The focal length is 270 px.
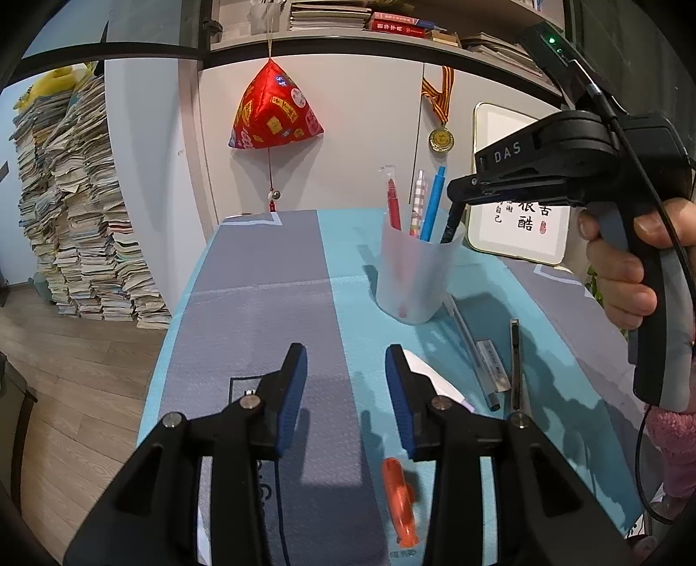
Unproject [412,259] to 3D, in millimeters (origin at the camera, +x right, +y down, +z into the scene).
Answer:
(51, -20, 214)

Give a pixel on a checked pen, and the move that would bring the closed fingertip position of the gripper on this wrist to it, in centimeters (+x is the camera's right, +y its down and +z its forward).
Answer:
[416, 202], offset (6.5, -11.4, 11.4)

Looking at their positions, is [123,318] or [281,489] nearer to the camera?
[281,489]

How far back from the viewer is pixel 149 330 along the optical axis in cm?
84.6

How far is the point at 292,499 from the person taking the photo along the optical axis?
0.429 ft

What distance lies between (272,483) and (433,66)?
0.76 m

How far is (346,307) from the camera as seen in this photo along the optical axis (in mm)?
275

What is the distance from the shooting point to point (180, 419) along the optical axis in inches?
2.47

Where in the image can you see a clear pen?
(472, 344)

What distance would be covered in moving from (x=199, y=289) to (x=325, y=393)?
0.647ft

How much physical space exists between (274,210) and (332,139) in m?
0.21

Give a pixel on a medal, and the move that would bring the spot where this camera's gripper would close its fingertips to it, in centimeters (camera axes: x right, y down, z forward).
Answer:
[440, 139], offset (22.3, -39.1, 42.9)

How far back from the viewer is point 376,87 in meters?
0.48

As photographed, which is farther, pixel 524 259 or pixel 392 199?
pixel 524 259

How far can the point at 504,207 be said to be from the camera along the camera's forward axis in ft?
1.13

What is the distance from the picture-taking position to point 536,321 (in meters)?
0.26

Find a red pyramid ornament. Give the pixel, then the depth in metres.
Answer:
[274,112], 0.380 metres

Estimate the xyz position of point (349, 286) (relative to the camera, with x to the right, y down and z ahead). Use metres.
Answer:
(0.000, 0.003, 0.299)

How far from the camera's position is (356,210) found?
456mm

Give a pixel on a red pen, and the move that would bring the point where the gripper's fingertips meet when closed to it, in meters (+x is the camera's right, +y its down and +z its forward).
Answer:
[394,204], offset (0.040, -0.106, 0.098)

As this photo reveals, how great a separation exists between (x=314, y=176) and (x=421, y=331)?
0.50m

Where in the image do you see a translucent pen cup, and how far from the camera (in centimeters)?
(413,278), 22.6 centimeters

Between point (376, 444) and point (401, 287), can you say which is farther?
point (401, 287)
